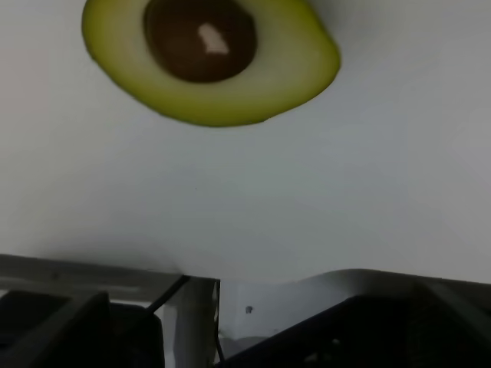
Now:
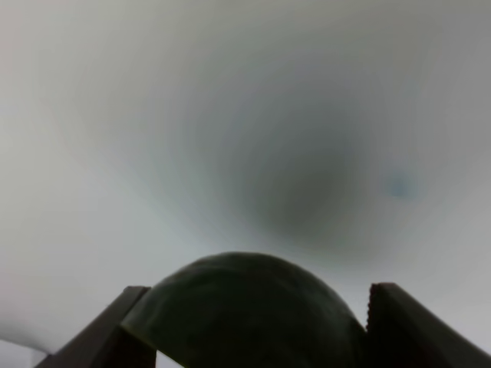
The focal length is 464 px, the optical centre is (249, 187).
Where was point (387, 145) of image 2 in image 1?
out of view
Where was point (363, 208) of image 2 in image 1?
[351, 18]
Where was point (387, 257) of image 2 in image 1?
[392, 66]
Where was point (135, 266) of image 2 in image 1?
[203, 156]
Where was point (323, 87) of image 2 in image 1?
out of view
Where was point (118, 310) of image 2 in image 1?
on the gripper
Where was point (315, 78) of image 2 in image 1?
out of view
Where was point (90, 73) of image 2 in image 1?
out of view
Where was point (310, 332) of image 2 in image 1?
out of view
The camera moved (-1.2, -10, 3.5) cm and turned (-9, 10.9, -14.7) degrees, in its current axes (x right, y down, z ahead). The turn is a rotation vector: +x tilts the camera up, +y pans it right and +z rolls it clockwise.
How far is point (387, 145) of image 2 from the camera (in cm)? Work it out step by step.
Same point in image 1: out of view, so can't triangulate
Depth ≈ 13.6 cm
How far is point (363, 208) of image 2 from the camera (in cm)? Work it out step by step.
Same point in image 1: (351, 18)
Lens distortion: small
Corrected for the turn = (351, 18) rotated by (9, -10.9, 14.7) degrees = (316, -40)
Disparity in y = -40 - 208 = -248 px
Pixels from centre = -40 - 187 = -227 px
Depth = (focal length × move down - pixels from centre × move ahead) / disparity = (464 × (-10) - (-227) × 3.5) / (-248) = (-4640 - (-794.5)) / (-248) = -3845.5 / (-248) = 15.5 cm
